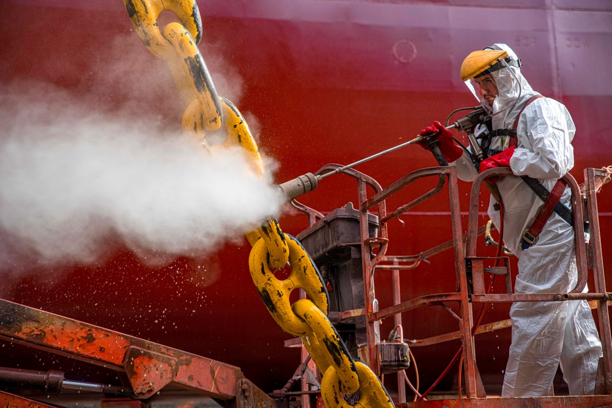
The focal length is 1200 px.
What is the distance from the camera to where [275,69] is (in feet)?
30.7

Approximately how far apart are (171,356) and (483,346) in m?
5.77

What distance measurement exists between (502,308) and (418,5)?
2614 mm

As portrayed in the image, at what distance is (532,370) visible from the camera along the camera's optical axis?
594 centimetres

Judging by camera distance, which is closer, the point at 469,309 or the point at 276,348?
the point at 469,309

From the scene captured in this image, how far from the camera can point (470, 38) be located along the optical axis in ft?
32.7

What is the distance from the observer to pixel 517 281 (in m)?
6.20

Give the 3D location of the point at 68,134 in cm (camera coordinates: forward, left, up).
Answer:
(779, 153, 45)

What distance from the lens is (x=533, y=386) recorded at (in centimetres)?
593

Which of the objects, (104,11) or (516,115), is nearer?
(516,115)

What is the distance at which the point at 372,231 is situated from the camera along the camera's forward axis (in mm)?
6902

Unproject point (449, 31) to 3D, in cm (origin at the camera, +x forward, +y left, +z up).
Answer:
(1000, -119, 143)

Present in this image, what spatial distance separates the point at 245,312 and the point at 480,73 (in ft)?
10.7

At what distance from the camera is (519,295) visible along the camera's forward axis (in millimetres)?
5238

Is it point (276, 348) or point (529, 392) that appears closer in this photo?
point (529, 392)

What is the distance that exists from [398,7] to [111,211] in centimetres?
349

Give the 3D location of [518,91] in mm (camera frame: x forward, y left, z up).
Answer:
(6629, -1167, 620)

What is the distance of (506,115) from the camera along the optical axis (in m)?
6.72

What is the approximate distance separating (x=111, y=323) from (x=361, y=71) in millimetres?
2811

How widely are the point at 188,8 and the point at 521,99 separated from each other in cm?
385

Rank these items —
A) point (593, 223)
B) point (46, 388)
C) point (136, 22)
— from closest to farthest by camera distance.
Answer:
point (136, 22)
point (46, 388)
point (593, 223)

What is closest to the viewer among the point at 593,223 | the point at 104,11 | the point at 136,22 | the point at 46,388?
the point at 136,22

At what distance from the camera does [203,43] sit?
9.23 metres
